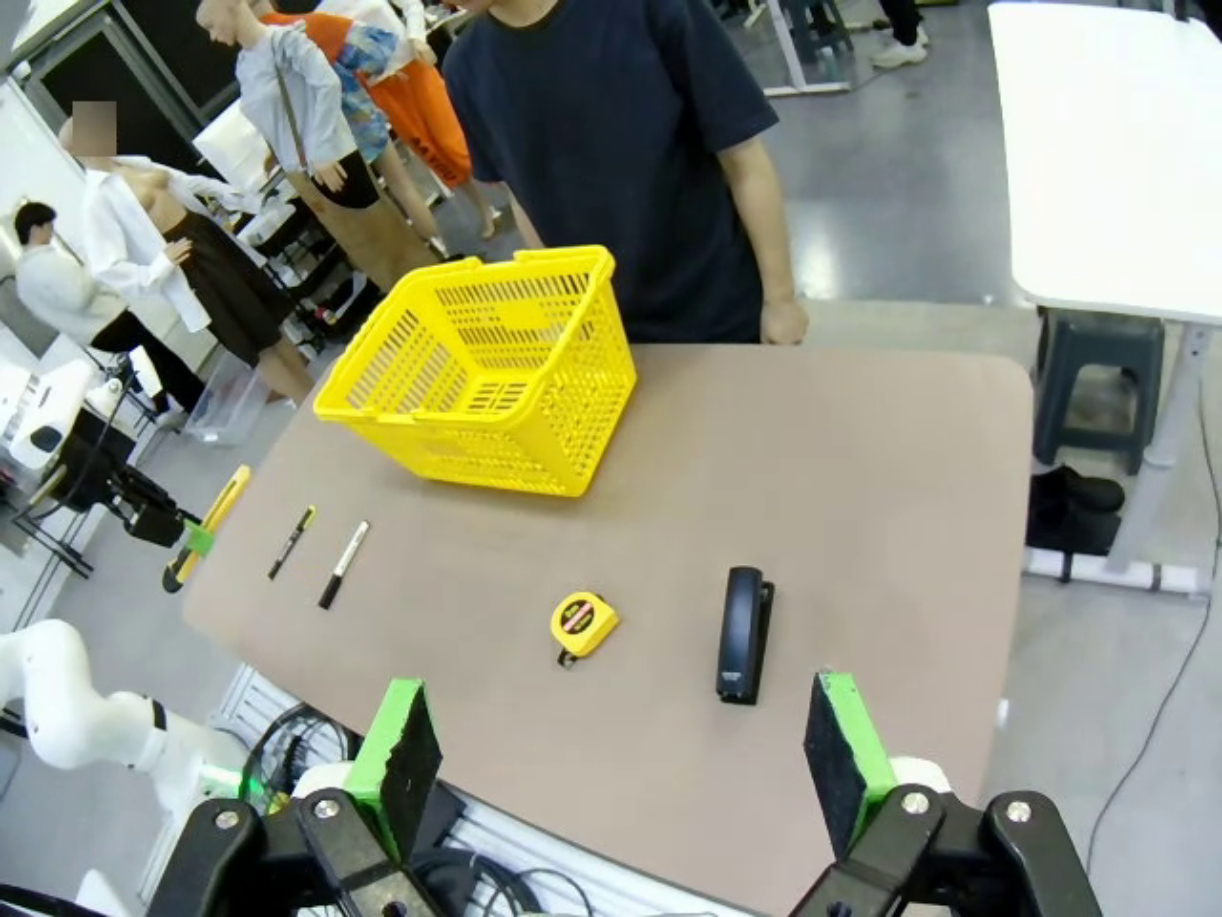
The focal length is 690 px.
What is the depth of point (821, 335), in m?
2.05
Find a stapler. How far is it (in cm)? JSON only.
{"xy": [743, 631], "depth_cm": 57.6}
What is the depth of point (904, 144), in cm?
248.4
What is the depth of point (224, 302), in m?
2.09
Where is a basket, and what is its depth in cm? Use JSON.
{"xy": [478, 373], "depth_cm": 100.3}
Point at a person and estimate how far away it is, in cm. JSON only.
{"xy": [631, 134], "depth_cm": 82.3}
